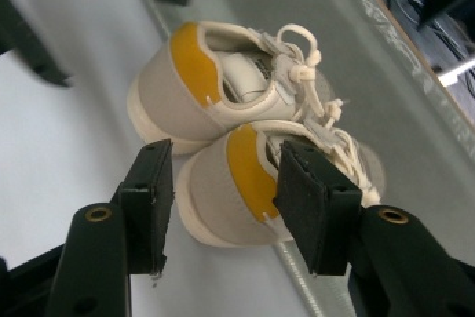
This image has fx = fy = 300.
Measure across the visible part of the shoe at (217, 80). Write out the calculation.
Real size: about 11.4 cm
Edges: (127, 104), (320, 53)
Size in the image = sqrt((320 - 127)^2 + (104 - 53)^2) = 200 px
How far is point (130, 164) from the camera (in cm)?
19.5
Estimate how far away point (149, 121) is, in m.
0.165
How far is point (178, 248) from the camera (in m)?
0.185
